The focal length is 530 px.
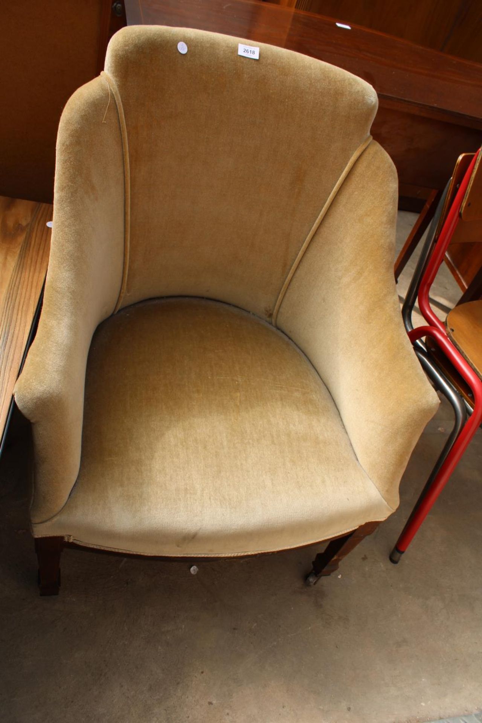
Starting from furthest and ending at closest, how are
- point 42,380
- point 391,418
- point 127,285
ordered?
1. point 127,285
2. point 391,418
3. point 42,380

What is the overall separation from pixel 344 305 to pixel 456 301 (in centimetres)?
138

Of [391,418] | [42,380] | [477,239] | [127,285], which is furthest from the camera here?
[477,239]

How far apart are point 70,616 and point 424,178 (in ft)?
4.69

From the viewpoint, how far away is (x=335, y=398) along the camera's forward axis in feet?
3.40

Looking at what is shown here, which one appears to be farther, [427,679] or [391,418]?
[427,679]

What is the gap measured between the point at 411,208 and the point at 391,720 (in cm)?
225

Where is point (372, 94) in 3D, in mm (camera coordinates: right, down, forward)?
(235, -478, 953)

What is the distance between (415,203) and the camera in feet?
8.66

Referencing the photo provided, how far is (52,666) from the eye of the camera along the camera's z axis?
0.97 metres

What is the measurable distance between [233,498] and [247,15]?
135 cm

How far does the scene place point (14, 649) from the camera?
0.97m

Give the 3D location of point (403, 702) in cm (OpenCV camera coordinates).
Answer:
(33, 68, 107)

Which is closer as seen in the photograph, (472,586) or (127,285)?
(127,285)

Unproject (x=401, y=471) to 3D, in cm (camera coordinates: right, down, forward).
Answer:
(28, 19, 91)

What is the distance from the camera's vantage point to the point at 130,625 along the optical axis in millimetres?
1049

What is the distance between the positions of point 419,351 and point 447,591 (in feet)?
1.89

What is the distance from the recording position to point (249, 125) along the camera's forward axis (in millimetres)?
941

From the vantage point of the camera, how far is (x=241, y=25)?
4.70ft

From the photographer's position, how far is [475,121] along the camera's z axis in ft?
4.60

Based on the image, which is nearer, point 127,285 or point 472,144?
point 127,285

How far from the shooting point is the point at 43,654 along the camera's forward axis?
3.21 ft

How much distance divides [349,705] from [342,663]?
8cm
